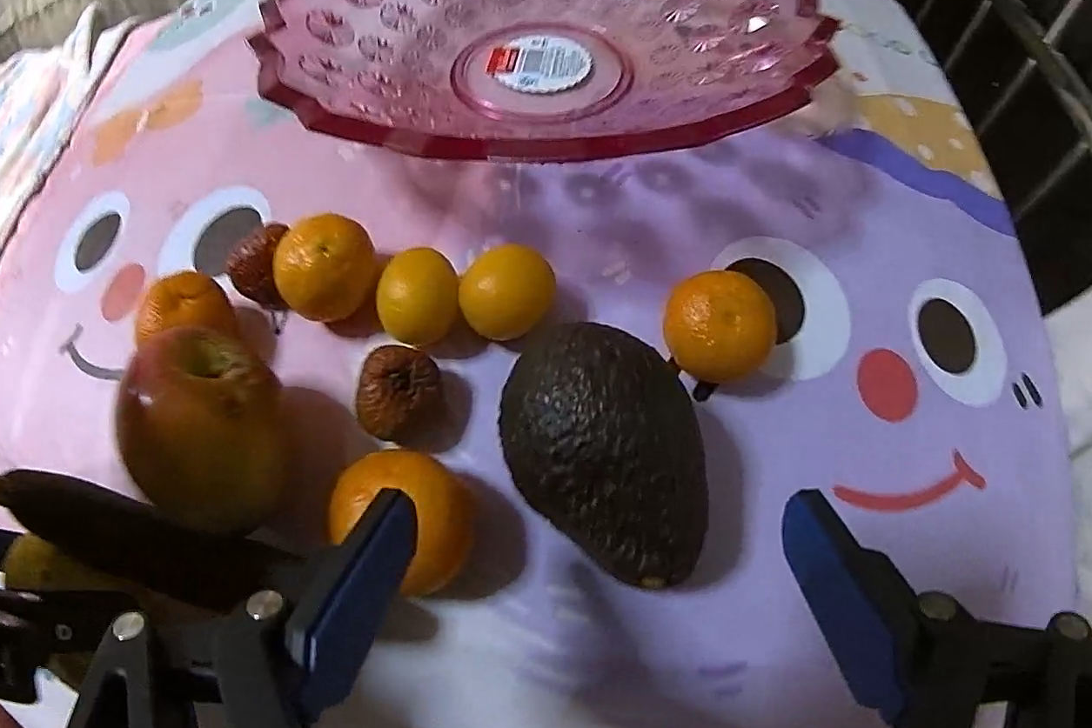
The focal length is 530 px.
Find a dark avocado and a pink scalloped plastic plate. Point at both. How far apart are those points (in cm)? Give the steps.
Dark avocado: at (599, 427), depth ≈ 13.7 cm
Pink scalloped plastic plate: at (532, 23), depth ≈ 27.9 cm
Difference in the image plane ≈ 22.3 cm
Depth difference = 27.9 − 13.7 = 14.2 cm
Total distance = √(difference in the image plane² + depth difference²) = √(22.3² + 14.2²) = 26.4 cm
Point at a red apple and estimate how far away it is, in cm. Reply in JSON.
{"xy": [198, 419], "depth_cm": 11.6}
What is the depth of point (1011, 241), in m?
0.255
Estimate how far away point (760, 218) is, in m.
0.234
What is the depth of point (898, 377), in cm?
20.8
